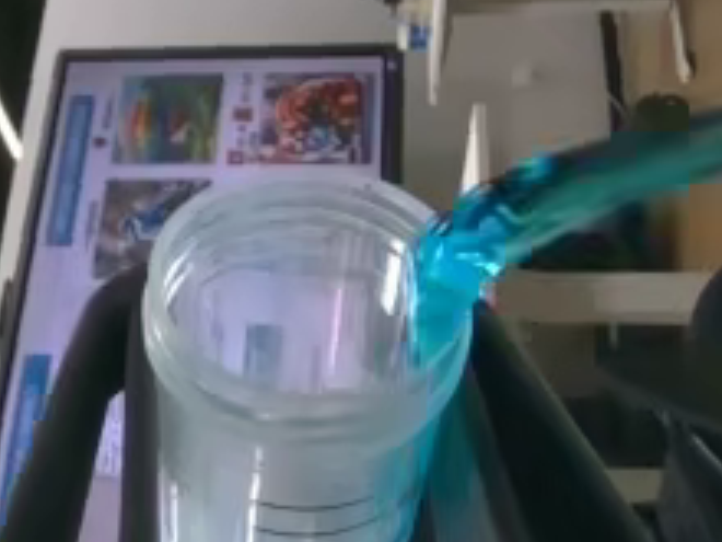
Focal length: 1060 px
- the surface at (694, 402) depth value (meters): 0.79
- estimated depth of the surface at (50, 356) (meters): 3.25
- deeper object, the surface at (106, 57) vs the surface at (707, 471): surface at (106, 57)
